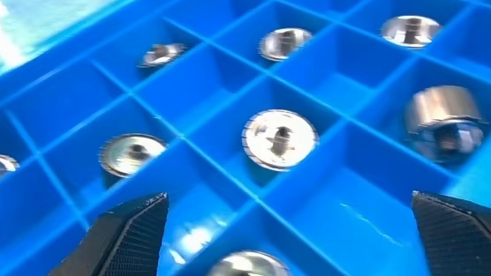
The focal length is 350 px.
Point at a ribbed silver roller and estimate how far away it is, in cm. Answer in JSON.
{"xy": [444, 120], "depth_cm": 15.7}
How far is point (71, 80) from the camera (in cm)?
20.9
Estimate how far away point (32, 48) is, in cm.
19.7
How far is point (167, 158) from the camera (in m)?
0.17
